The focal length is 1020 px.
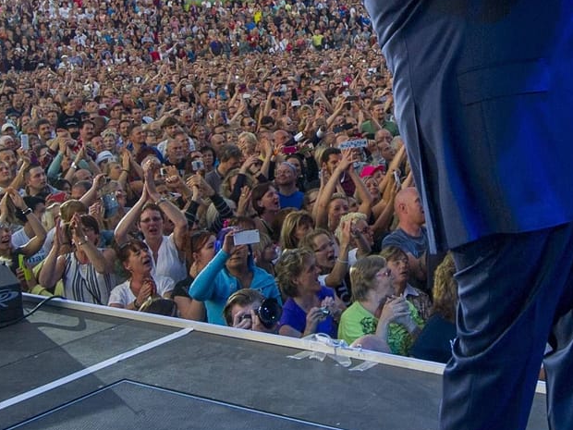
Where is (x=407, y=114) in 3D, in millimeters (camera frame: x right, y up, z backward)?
(221, 191, -1993)

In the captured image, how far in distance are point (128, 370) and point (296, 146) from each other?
23.5 ft

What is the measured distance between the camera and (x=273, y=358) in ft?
11.5

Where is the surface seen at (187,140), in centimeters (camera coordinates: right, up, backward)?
(-101, 76, -1030)

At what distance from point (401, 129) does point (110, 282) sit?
15.0ft

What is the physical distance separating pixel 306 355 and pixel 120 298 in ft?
8.72

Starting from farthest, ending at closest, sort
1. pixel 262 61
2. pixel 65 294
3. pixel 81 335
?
pixel 262 61 → pixel 65 294 → pixel 81 335

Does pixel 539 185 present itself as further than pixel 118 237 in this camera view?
No

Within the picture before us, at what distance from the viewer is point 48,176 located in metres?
9.85

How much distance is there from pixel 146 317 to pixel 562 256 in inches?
92.6

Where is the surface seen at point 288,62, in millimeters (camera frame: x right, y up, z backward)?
(5, 3278, -22169)

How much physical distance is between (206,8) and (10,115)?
61.4 feet

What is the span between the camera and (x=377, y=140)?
33.2 feet

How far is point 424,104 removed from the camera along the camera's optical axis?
1.95 meters

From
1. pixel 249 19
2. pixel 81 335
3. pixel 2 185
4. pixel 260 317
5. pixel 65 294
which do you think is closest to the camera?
pixel 81 335

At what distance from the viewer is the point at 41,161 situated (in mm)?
10765

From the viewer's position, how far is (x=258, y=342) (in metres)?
3.69

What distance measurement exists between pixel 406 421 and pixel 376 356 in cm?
47

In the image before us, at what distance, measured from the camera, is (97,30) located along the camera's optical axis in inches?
1097

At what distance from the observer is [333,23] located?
3610cm

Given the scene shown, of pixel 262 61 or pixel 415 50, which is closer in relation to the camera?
pixel 415 50

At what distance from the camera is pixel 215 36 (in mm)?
29765
